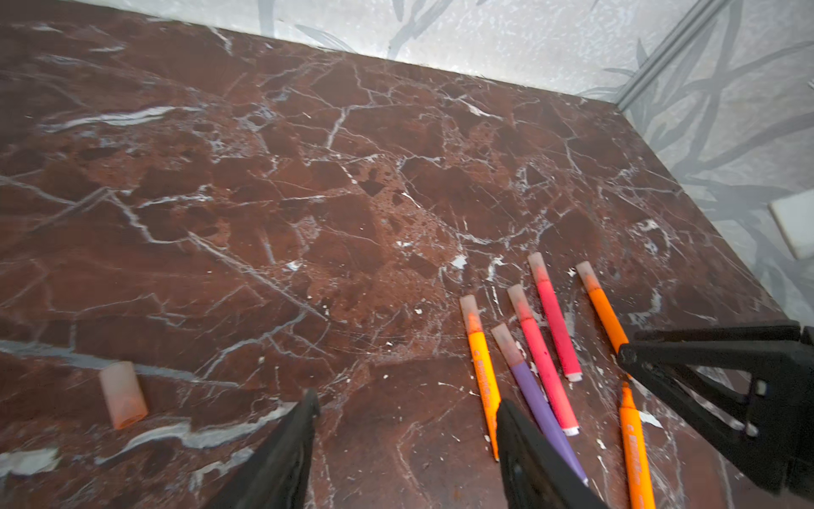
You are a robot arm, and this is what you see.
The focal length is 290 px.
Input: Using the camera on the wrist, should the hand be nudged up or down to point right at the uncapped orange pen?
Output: down
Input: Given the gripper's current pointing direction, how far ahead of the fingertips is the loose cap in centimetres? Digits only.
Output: 6.4
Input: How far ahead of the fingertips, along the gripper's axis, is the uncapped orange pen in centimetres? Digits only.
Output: 9.6
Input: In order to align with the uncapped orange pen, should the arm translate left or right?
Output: right
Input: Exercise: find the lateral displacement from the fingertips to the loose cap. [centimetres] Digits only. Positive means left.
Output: 17.7
